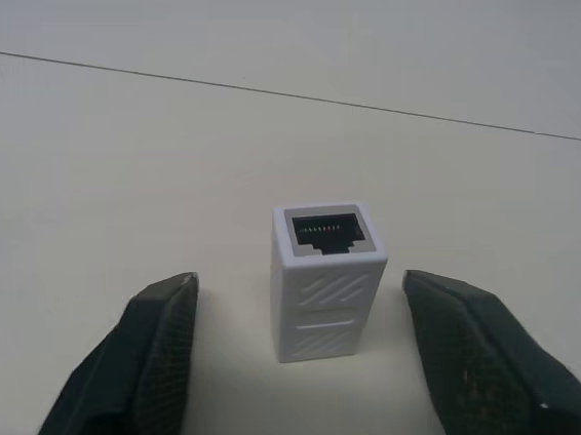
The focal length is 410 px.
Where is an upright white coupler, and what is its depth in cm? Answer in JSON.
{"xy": [328, 279], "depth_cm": 8.1}
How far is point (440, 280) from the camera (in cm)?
9.2
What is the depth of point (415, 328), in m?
0.098
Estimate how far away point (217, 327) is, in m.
0.100
